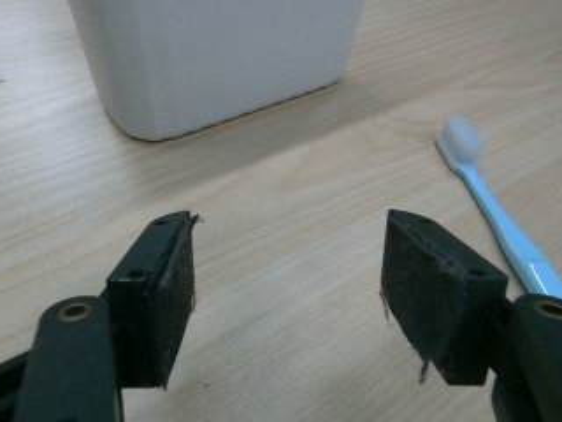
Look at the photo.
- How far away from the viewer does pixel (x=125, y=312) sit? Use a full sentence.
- The z-distance from the camera to pixel (x=125, y=312) is 6.6 cm.
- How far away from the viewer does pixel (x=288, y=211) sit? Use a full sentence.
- The z-distance from the camera to pixel (x=288, y=211) is 16.5 cm.
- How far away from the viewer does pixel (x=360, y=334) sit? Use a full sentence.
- The z-distance from the camera to pixel (x=360, y=334) is 13.2 cm.
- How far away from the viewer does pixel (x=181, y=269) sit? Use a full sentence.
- The z-distance from the camera to pixel (x=181, y=269) is 8.8 cm.
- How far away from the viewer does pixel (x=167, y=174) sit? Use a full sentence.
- The z-distance from the camera to pixel (x=167, y=174) is 17.2 cm.
